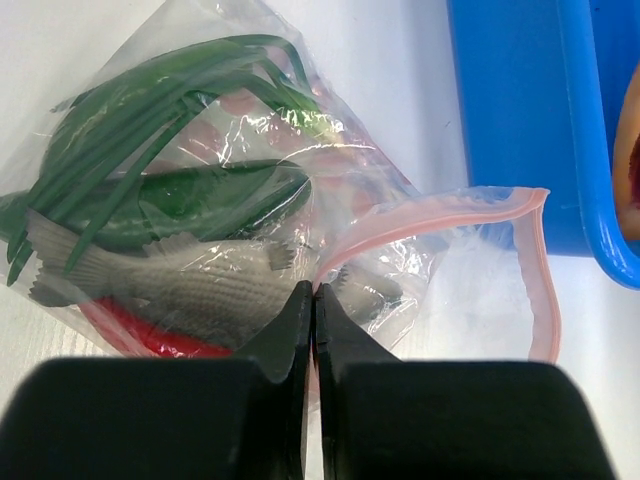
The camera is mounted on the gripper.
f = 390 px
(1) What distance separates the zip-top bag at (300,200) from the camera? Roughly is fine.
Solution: 23 cm
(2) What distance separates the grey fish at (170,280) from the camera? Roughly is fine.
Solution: 20 cm
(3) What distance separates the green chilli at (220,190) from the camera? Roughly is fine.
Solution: 22 cm
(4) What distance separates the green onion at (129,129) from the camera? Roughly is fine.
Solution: 21 cm
